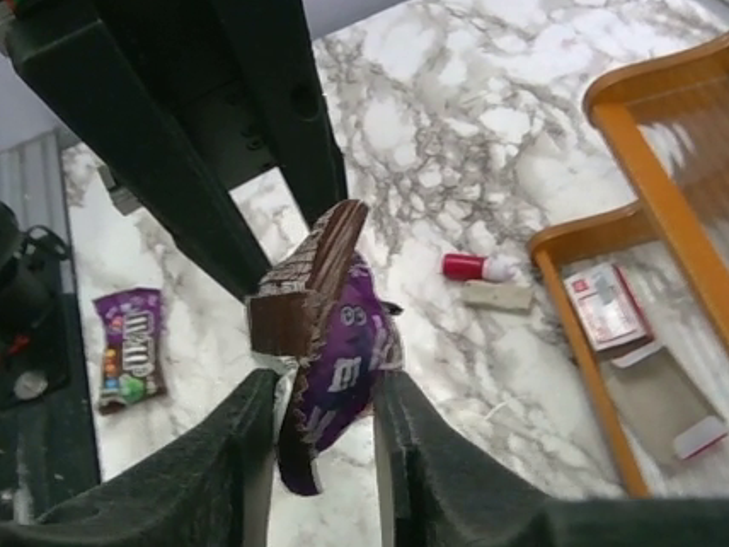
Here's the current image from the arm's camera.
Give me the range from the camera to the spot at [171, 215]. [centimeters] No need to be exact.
17cm from the camera.
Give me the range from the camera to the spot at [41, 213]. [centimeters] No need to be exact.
74cm from the camera.
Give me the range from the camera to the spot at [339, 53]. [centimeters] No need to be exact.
79cm from the camera.
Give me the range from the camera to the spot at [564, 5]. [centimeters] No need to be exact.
75cm from the camera.
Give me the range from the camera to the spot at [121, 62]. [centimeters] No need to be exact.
15cm from the camera.
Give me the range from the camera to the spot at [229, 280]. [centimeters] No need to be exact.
19cm from the camera.
